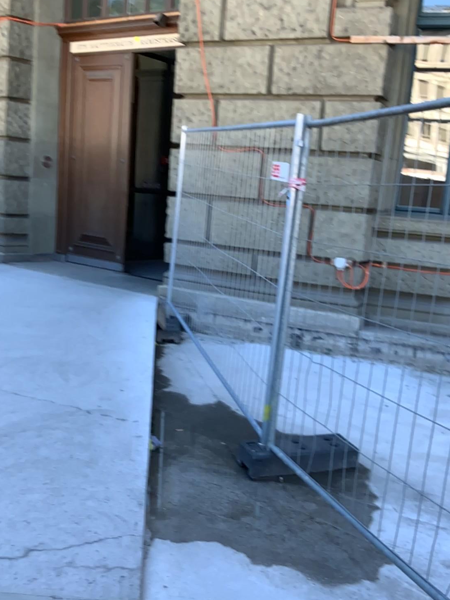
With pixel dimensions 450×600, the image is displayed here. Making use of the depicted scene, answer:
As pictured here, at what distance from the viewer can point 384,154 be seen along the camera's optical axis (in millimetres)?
2775

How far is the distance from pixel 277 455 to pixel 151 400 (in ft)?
3.64

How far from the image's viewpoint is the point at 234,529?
3068mm

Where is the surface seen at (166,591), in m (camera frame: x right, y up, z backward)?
(-0.22, -1.12, -2.55)

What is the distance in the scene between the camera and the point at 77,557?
8.69 feet

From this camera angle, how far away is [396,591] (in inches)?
106

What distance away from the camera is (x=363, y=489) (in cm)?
354

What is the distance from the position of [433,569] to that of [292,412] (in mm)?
1840

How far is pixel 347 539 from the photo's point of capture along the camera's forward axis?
10.1 ft

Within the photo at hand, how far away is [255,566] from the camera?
2773 millimetres

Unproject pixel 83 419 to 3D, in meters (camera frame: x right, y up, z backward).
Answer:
(-0.85, -0.72, -3.99)

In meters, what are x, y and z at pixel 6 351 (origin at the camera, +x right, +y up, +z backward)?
(-1.63, -0.38, -4.97)

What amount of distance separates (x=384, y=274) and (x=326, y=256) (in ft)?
1.54

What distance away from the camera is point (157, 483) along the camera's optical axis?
11.4 ft

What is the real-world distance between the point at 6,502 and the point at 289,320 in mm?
1664

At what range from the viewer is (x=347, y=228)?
9.87 feet
